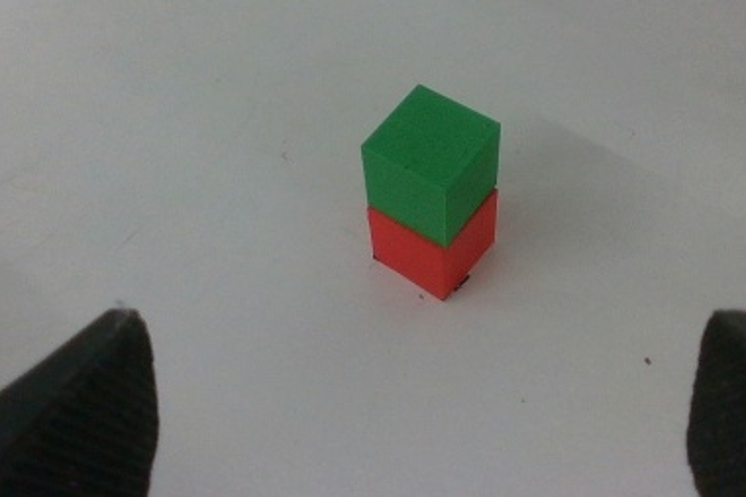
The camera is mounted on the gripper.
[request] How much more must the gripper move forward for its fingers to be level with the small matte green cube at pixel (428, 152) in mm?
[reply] 298
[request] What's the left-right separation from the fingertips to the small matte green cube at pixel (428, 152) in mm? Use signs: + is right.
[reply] +18
